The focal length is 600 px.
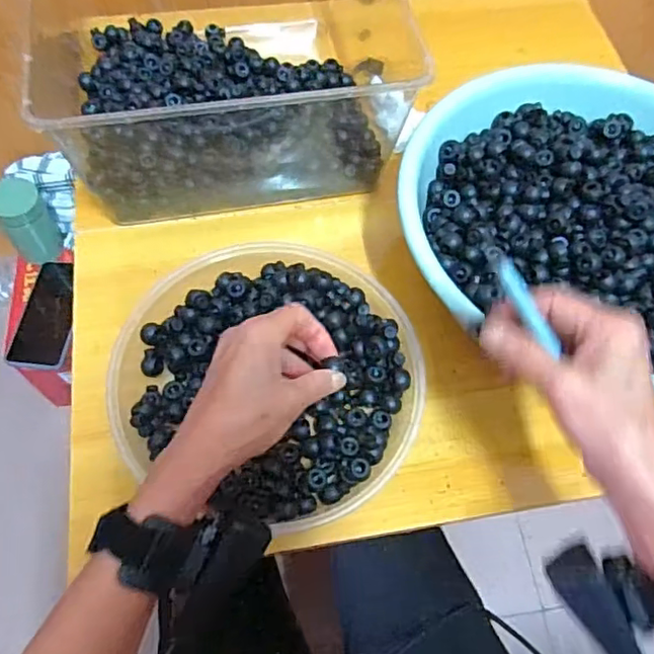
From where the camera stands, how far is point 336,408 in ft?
1.528

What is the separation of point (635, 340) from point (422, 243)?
0.550ft

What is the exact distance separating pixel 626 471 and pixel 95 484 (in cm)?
35.9

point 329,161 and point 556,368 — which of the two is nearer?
point 556,368

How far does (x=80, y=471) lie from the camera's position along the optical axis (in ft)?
1.471

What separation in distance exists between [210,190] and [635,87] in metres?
0.381

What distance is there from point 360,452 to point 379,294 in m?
0.127

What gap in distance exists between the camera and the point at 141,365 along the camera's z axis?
1.535 feet

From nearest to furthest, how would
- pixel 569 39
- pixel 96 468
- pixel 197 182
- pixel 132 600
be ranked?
1. pixel 132 600
2. pixel 96 468
3. pixel 197 182
4. pixel 569 39

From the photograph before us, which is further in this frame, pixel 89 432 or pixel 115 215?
pixel 115 215

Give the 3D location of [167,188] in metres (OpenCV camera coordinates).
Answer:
(-0.135, -0.117, 0.510)

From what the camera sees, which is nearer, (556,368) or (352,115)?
(556,368)

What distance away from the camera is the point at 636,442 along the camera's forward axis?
0.296m

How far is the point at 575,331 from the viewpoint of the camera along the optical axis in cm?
33.4

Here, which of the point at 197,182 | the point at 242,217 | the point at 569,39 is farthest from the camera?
the point at 569,39

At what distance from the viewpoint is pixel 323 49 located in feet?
2.201

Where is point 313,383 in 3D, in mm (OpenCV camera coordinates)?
(-9, 36, 382)

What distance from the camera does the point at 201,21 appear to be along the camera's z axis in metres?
0.668

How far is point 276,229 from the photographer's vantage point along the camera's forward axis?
565mm

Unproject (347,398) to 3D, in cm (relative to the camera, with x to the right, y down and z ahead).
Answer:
(1.6, 5.6, 47.1)

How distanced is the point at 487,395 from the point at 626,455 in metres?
0.187

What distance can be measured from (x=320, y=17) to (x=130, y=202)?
0.340 m

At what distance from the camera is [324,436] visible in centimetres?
44.7
